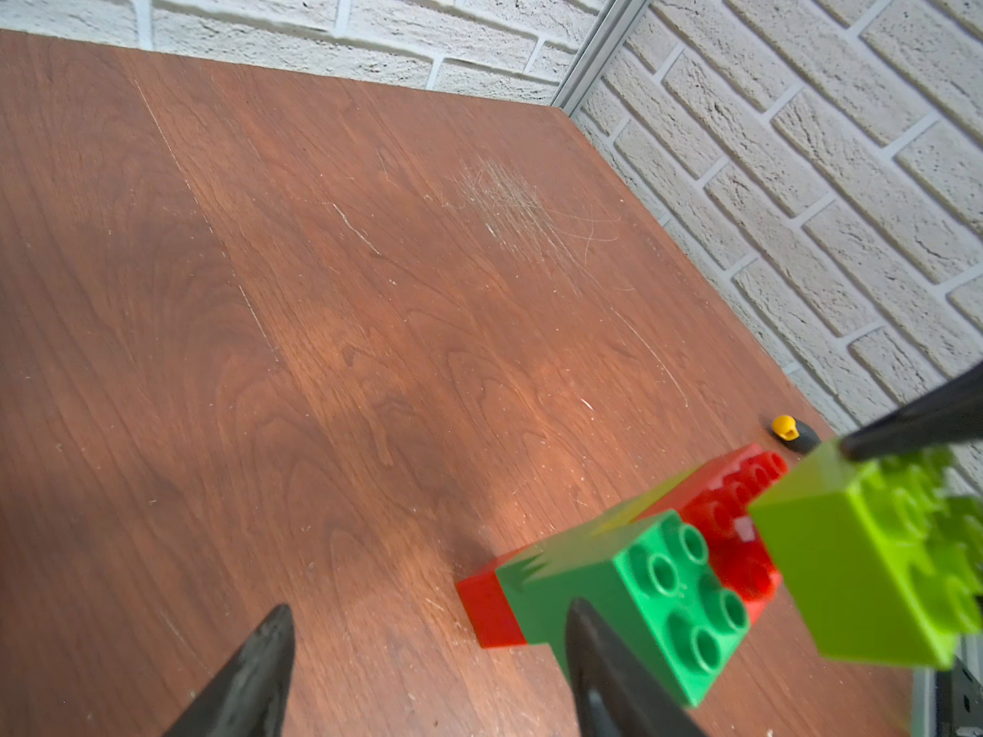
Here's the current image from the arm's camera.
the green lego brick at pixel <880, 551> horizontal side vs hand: right
